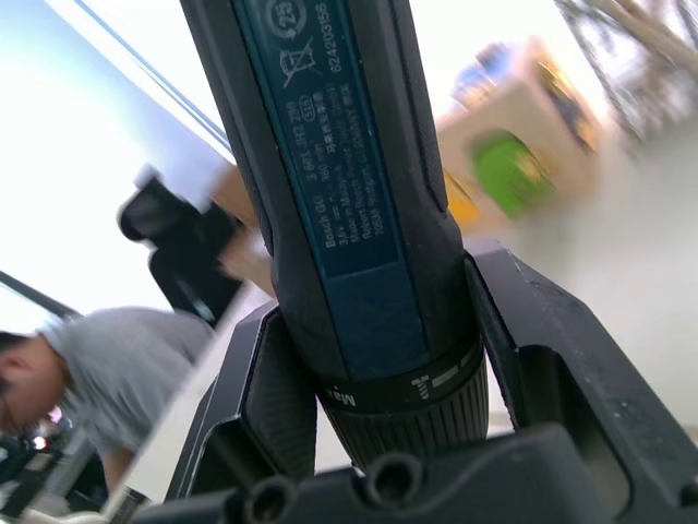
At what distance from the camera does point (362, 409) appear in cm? 7.7
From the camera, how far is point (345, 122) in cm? 6.1
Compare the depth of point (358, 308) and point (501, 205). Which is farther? point (501, 205)
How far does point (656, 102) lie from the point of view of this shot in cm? 33.1
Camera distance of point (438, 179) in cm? 7.0
